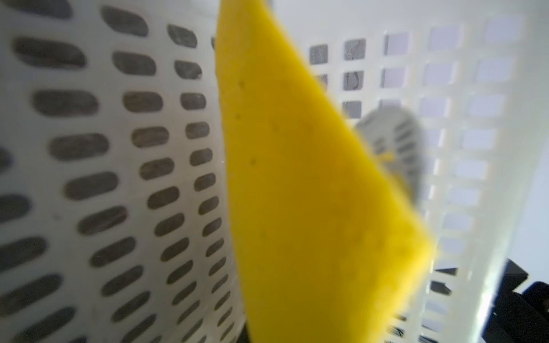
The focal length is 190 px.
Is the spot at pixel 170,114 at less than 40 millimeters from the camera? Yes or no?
No
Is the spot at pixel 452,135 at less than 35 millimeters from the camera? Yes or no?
No
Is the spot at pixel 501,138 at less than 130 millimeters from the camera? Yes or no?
Yes
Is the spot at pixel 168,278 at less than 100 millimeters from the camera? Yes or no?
Yes
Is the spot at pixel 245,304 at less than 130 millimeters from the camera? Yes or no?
Yes
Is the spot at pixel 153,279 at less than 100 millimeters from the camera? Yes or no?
Yes
